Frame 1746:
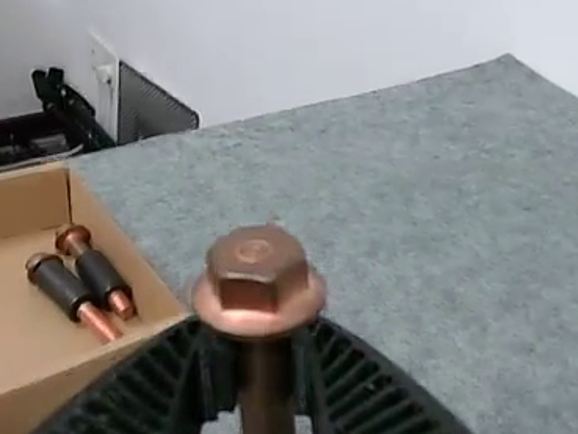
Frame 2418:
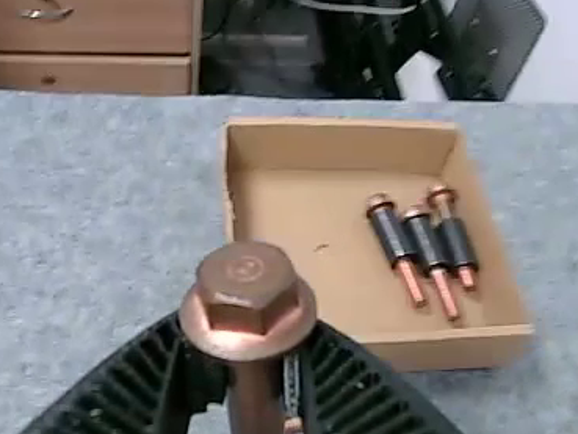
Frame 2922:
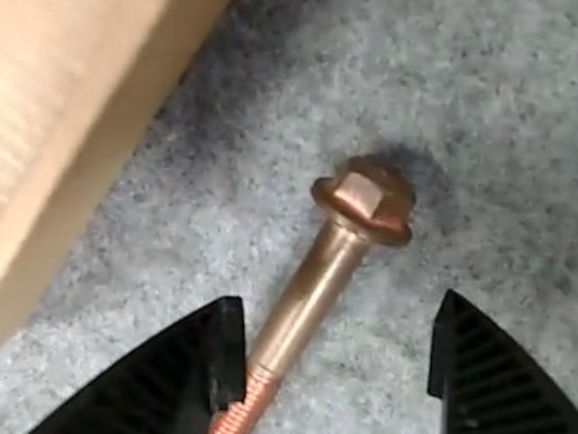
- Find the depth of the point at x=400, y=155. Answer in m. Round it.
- 0.14 m
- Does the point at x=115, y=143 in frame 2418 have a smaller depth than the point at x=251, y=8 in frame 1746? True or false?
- true
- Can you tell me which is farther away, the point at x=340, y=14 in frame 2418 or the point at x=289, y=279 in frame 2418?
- the point at x=340, y=14 in frame 2418
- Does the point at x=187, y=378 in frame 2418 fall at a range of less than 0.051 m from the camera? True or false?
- false
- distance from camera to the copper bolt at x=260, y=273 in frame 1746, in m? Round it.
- 0.12 m
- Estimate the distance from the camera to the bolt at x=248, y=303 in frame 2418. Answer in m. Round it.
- 0.11 m
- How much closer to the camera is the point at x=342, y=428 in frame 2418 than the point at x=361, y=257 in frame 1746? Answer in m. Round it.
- 0.37 m
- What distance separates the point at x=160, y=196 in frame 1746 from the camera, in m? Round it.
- 0.53 m
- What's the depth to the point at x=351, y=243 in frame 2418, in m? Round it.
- 0.46 m
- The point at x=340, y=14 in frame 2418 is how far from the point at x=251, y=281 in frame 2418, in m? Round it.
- 1.58 m
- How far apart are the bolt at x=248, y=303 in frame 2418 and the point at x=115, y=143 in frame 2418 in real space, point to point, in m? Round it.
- 0.42 m
